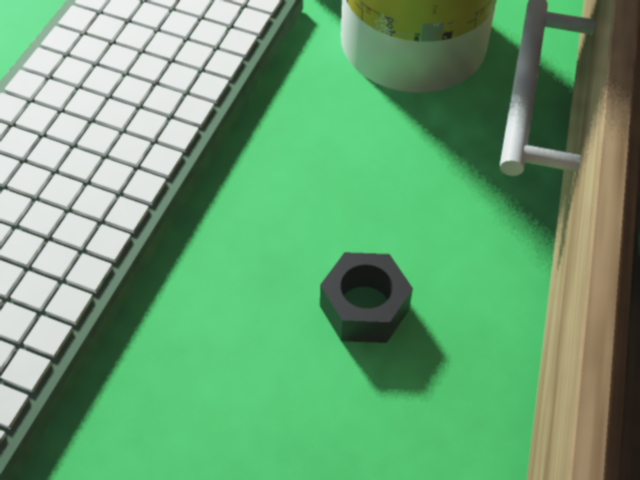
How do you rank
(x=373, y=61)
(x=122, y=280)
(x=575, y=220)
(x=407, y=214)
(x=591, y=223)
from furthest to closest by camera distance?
(x=373, y=61) > (x=407, y=214) > (x=122, y=280) > (x=575, y=220) > (x=591, y=223)

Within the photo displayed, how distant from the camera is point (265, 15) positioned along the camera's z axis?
1.912 feet

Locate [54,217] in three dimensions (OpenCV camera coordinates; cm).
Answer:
(-13.3, -1.1, 49.8)

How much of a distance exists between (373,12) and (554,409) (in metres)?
0.251

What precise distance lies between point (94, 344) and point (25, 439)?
0.057 m

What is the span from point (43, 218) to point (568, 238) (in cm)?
25.6

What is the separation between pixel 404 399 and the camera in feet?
1.513

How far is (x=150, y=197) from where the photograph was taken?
50.6cm

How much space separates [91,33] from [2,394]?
0.754ft

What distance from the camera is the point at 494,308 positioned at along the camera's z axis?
0.490 m

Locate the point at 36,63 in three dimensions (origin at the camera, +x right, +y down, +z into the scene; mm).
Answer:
(-160, -100, 559)

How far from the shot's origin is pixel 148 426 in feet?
1.483

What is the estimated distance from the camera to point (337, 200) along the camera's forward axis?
1.729 ft

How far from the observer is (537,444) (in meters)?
0.410

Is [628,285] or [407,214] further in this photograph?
[407,214]

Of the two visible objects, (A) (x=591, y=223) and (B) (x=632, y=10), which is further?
(B) (x=632, y=10)

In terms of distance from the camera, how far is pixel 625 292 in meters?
0.383
